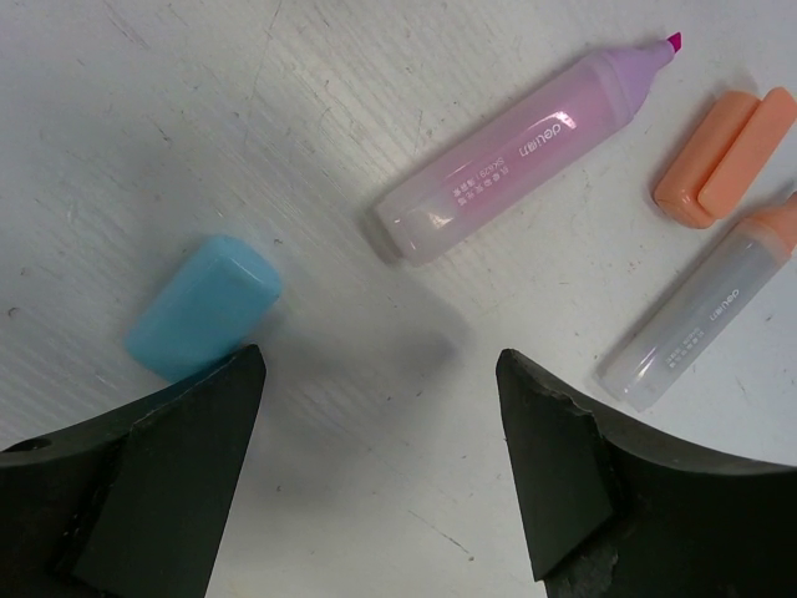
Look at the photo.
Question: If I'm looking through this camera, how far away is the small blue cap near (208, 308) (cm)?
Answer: 12.9 cm.

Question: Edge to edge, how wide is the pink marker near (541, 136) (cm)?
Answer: 2.2 cm.

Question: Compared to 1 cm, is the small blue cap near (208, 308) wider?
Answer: Yes.

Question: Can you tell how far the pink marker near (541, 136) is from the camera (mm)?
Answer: 134 mm.

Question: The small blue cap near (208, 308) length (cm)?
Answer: 4.4 cm.

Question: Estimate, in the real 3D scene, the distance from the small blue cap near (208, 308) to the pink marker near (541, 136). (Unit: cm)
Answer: 10.2 cm.

